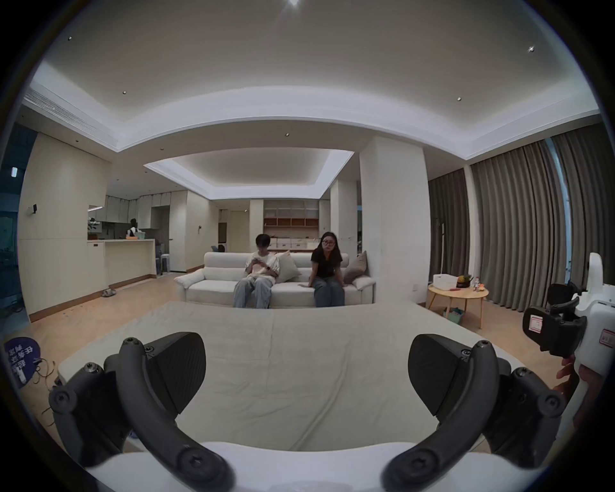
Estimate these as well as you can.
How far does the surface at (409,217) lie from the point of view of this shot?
Depth: 207 centimetres.
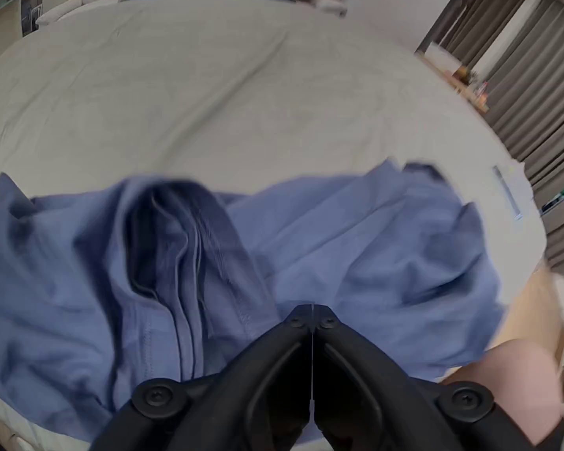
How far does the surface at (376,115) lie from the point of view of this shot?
Depth: 26 centimetres.
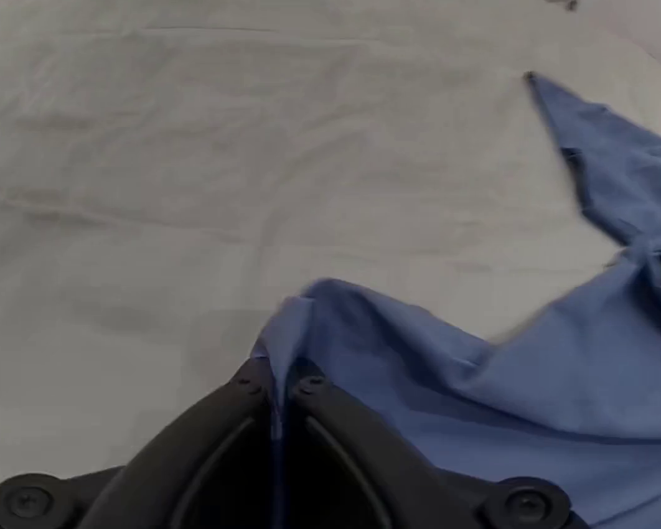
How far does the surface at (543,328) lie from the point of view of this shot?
Depth: 16 centimetres.
